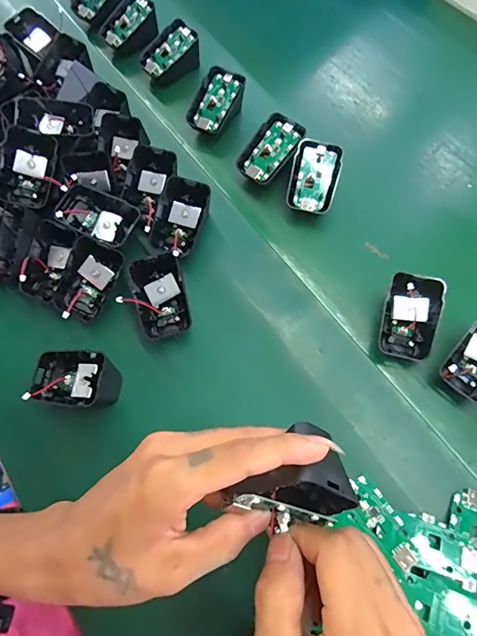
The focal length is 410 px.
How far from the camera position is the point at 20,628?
1.080 feet

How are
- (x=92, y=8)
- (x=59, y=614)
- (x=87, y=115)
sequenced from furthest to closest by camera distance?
(x=92, y=8) > (x=87, y=115) > (x=59, y=614)

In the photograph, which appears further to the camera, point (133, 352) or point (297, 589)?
point (133, 352)

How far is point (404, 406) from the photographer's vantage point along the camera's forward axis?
334 mm

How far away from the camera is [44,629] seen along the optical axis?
13.15 inches

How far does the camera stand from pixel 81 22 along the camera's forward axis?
52.2cm

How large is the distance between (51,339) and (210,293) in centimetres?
14.6

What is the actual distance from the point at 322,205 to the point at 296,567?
0.999 ft

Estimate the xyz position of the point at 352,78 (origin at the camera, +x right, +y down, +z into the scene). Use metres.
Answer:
(0.135, -0.282, 0.484)

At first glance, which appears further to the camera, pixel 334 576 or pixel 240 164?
pixel 240 164

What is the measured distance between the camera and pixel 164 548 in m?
0.20

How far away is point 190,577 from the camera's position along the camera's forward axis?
0.20 meters

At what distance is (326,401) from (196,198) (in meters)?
0.21

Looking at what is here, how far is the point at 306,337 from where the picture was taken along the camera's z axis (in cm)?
35.5

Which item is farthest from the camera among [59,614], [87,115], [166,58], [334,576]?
[166,58]

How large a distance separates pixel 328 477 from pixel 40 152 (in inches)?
14.79

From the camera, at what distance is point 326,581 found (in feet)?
0.62

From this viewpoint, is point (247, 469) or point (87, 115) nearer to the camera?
point (247, 469)

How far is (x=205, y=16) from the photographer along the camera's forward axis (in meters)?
0.61

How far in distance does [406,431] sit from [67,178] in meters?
0.36

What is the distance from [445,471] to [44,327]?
13.86 inches

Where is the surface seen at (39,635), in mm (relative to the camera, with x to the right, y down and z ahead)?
(-160, 255, 331)

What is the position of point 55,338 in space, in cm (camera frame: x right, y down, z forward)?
(-16.1, 1.8, 36.3)
